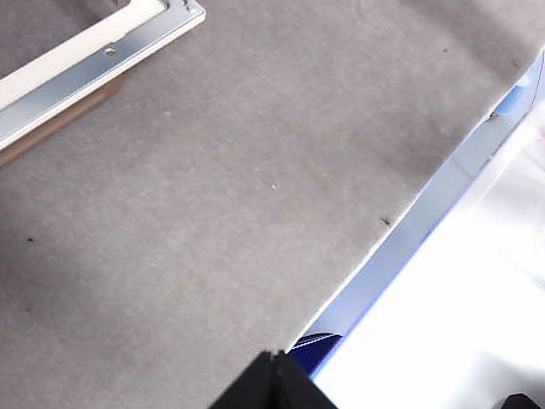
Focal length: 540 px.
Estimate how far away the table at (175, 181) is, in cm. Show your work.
True size ≈ 23.3 cm
Endpoints: (104, 103), (304, 324)
Apparent size = √((304 − 104)² + (324 − 103)²) = 298 px
Distance from the camera = focal length × true size ÷ apparent size = 540 × 23.3 ÷ 298 = 42.2 cm
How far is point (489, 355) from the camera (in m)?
0.43
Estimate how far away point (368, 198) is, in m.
0.46
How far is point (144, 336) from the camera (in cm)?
37.7
